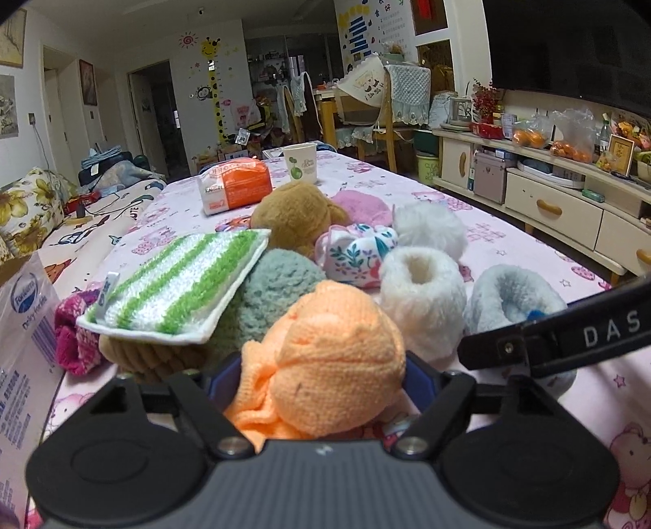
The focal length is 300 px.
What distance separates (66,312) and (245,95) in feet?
12.43

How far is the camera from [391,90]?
144.2 cm

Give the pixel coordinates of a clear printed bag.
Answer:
(25, 346)

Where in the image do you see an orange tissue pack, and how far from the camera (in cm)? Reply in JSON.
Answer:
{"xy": [236, 185], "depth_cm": 43.6}

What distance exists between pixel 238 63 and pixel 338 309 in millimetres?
3954

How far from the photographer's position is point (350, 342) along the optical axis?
10.6 cm

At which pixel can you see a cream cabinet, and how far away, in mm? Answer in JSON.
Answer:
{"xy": [549, 203], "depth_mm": 911}

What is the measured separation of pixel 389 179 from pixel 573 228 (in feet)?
2.90

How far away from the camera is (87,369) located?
167 mm

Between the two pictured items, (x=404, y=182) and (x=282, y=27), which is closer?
(x=404, y=182)

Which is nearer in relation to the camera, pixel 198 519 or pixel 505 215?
pixel 198 519

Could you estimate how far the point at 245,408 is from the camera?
10.9 cm

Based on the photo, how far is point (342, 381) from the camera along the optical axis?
0.10 meters

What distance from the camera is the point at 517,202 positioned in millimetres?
1072

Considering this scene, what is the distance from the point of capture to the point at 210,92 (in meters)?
2.91

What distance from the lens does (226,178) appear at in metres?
0.43

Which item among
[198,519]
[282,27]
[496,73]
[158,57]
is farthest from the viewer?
[282,27]

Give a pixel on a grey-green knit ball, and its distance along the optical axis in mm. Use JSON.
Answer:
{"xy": [277, 285], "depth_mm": 165}

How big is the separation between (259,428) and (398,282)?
103mm

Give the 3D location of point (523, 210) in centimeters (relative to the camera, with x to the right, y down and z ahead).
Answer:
(84.4, -32.2, 105.3)

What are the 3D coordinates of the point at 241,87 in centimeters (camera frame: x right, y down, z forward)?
(-97.5, -239.0, 299.9)

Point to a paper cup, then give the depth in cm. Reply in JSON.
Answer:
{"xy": [300, 162], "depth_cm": 49.5}
